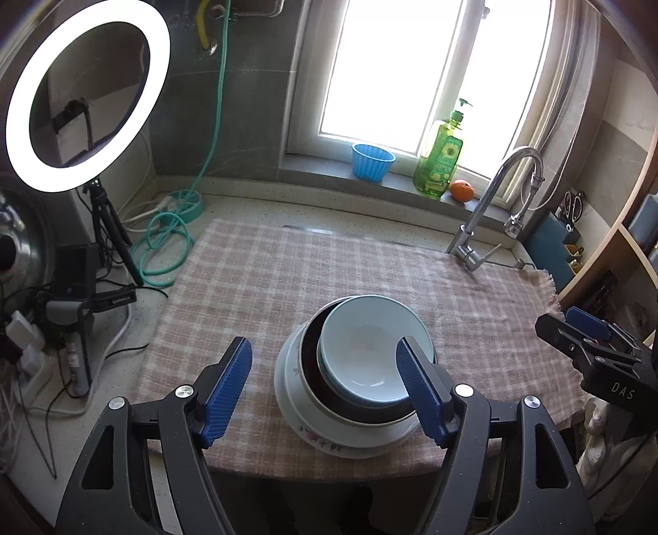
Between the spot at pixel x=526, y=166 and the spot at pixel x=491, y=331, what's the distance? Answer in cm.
62.1 cm
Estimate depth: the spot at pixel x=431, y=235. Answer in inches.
25.4 in
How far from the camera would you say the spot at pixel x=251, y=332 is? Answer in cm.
33.7 cm
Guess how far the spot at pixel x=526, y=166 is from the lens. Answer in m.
0.595 m
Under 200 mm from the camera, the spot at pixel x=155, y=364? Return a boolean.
False
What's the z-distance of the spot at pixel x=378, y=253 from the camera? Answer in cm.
49.9 cm
